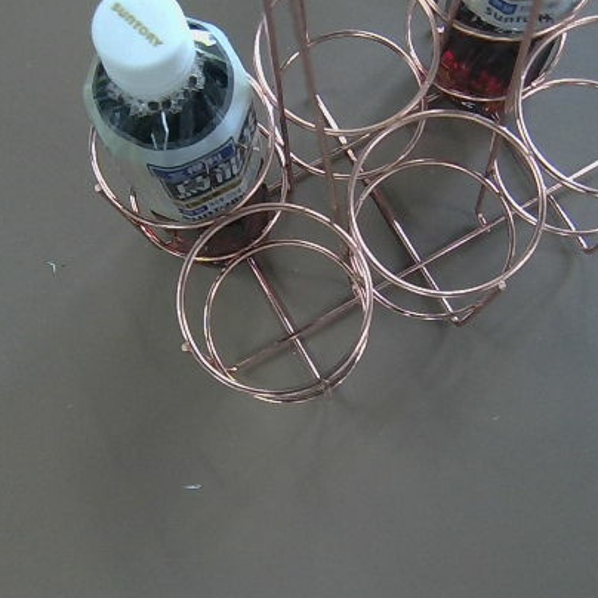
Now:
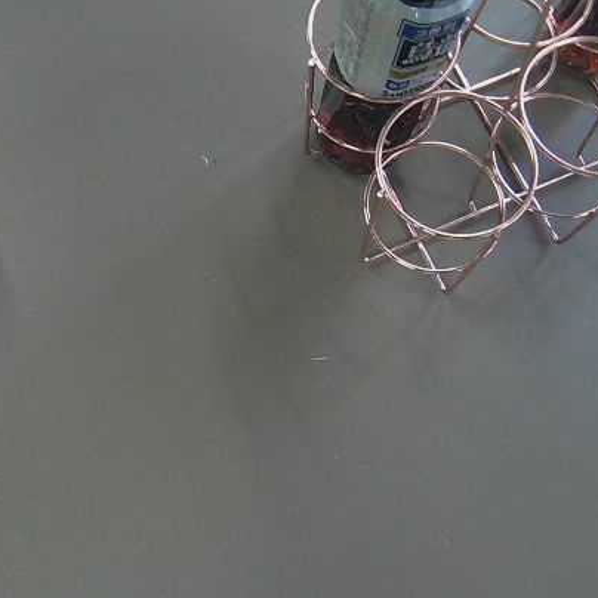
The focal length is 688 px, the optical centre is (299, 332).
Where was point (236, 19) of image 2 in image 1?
[78, 95]
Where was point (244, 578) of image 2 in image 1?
out of view
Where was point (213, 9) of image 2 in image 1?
[52, 86]
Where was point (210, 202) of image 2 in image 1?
[62, 315]
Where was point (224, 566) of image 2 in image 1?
out of view
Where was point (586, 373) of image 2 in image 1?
[497, 477]
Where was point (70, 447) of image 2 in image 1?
out of view
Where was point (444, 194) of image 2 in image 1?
[324, 277]
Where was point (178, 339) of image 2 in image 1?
[37, 478]
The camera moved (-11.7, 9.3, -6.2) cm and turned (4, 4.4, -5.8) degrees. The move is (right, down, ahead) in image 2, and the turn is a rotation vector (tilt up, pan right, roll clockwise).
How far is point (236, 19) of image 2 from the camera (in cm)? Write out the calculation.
In image 1: (78, 95)
Lens distortion: small
With the camera's turn undone = (78, 95) rotated by (-4, -4.4, 5.8) degrees = (47, 118)
Parallax in x = 47 - 236 = -189 px
Pixels from centre = 47 - 299 = -252 px
Depth = (focal length * move right - pixels from centre * move ahead) / parallax = (688 * (-11.7) - (-252) * (-6.2)) / (-189) = (-8049.6 - 1562.4) / (-189) = -9612 / (-189) = 50.9 cm
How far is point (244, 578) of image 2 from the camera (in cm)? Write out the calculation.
In image 1: out of view, so can't triangulate
Depth: about 42.3 cm
